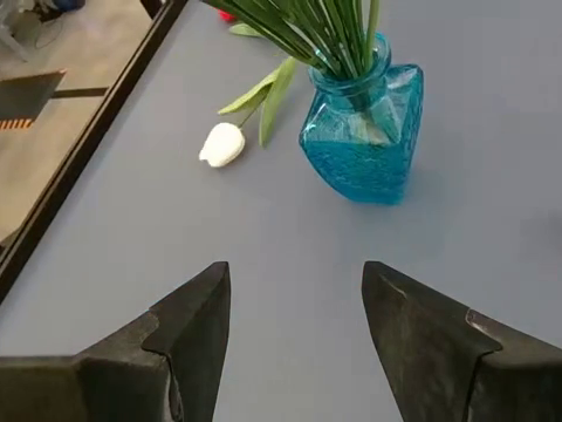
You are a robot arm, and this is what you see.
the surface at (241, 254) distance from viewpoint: 32.9 centimeters.
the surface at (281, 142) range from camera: 37.6 centimeters.
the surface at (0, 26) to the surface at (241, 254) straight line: 355.6 centimeters.
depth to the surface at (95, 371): 3.6 centimeters.
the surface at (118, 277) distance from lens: 36.4 centimeters.
